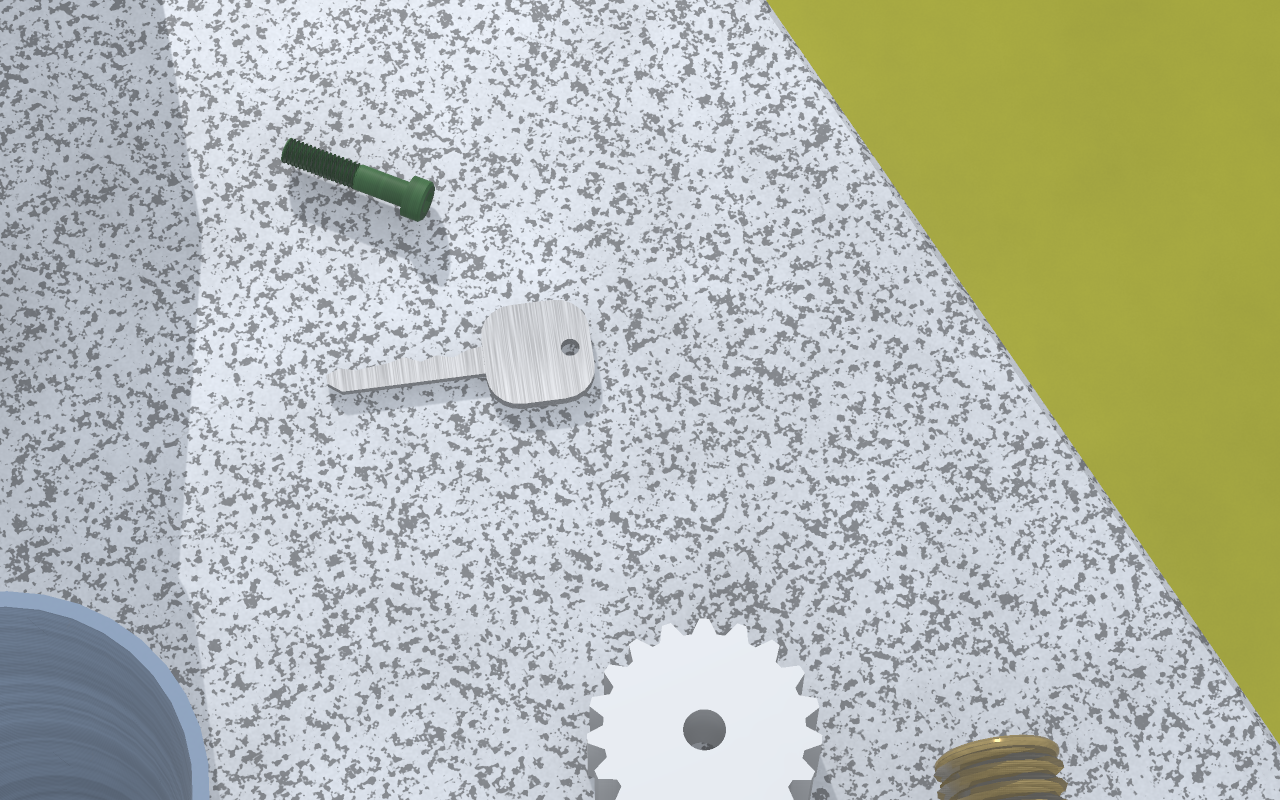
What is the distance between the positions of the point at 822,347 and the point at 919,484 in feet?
0.12

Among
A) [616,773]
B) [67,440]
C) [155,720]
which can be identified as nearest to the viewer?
[155,720]

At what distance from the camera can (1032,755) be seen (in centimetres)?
71.8

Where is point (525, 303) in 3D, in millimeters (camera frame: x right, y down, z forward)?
(-25, -21, 793)

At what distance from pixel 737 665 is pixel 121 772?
0.12m

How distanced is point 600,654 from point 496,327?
3.01 inches

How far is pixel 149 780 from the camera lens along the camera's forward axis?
2.342 feet

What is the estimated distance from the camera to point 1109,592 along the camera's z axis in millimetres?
771

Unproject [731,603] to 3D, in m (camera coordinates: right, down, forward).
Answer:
(0.019, 0.042, 0.769)

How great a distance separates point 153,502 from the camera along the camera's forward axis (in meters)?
0.78

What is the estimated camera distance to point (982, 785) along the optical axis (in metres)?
0.72

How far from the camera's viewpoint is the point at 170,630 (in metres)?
0.77

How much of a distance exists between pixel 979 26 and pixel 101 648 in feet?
3.08

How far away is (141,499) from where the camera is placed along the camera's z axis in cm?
77.7

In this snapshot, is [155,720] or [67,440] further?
[67,440]

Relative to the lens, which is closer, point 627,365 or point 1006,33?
point 627,365

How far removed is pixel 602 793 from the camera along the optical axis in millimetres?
740
